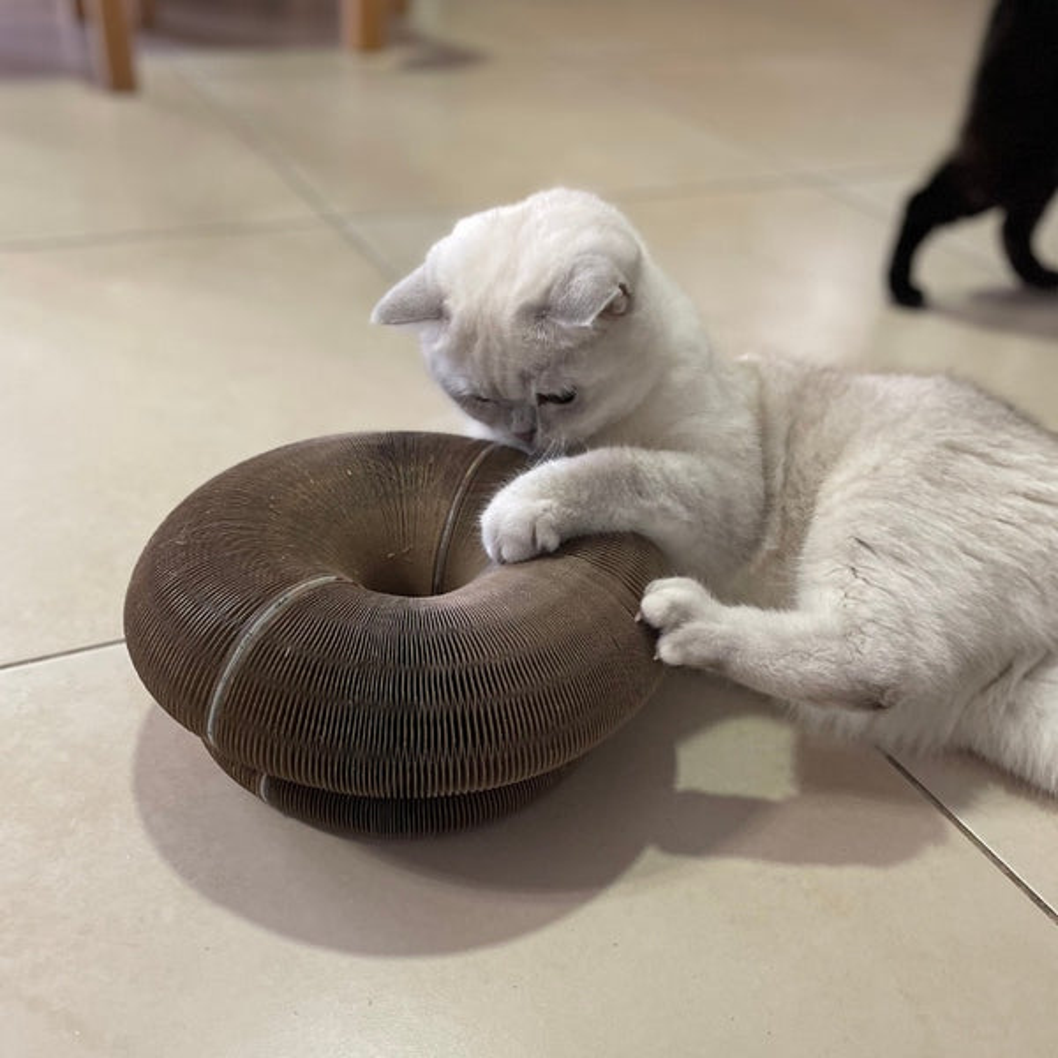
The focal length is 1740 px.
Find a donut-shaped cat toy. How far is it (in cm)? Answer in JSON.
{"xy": [385, 635], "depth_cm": 78.8}
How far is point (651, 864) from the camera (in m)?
0.841
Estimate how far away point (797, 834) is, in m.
0.864
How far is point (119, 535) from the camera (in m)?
1.031
